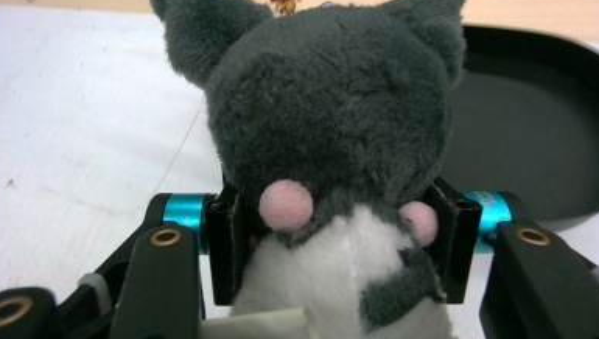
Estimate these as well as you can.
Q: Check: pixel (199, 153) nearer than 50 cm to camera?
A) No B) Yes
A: B
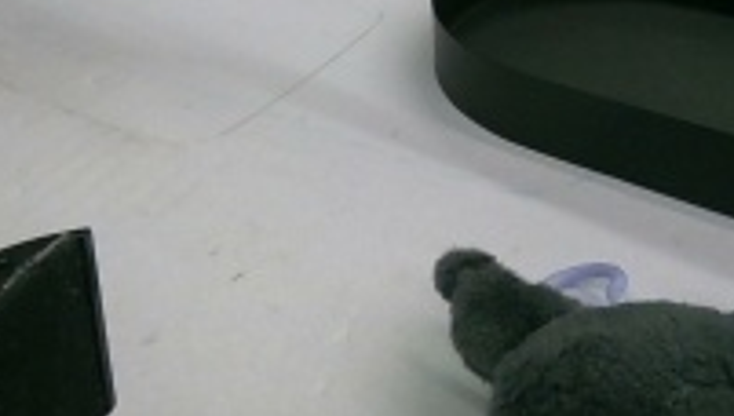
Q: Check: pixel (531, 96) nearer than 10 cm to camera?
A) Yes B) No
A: B
